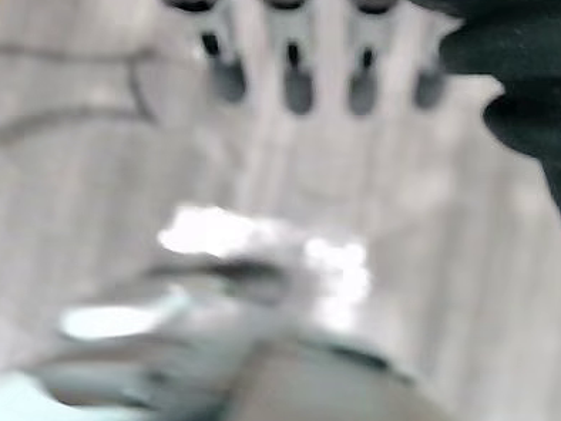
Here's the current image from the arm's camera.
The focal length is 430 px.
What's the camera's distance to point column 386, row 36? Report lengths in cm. ~13.5cm
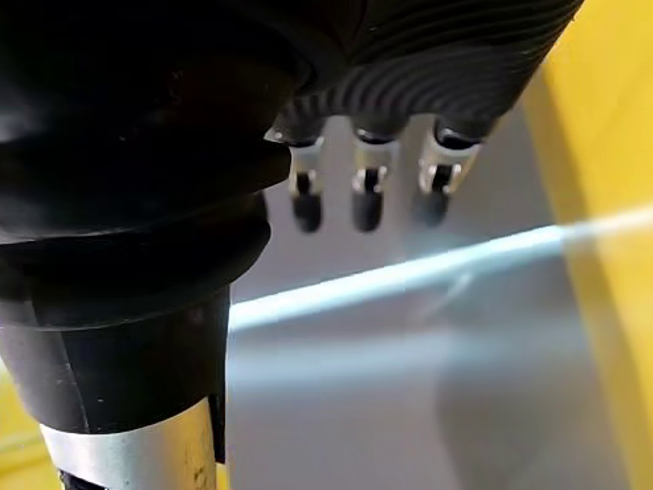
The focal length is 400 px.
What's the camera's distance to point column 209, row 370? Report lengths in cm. ~7.9cm
